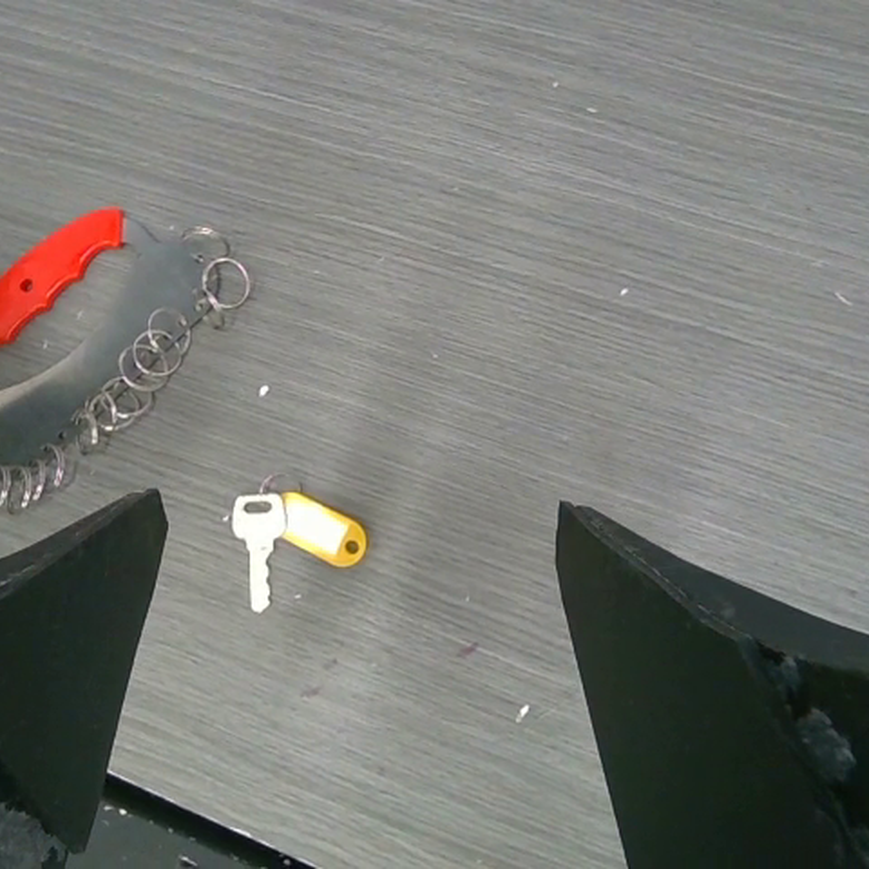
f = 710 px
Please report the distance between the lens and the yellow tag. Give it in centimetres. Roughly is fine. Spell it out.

thirty-two centimetres

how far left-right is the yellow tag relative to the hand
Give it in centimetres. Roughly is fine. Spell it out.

left: two centimetres

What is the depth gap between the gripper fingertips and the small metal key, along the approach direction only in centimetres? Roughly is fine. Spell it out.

ten centimetres

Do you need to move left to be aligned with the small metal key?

yes

